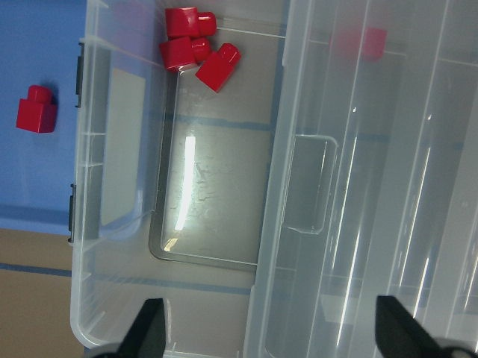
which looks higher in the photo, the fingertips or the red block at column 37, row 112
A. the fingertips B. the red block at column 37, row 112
B
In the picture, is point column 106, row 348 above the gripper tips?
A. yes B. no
B
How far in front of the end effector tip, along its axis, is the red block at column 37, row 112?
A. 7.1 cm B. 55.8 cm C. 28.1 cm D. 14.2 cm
C
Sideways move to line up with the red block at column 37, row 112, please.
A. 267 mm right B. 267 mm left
B
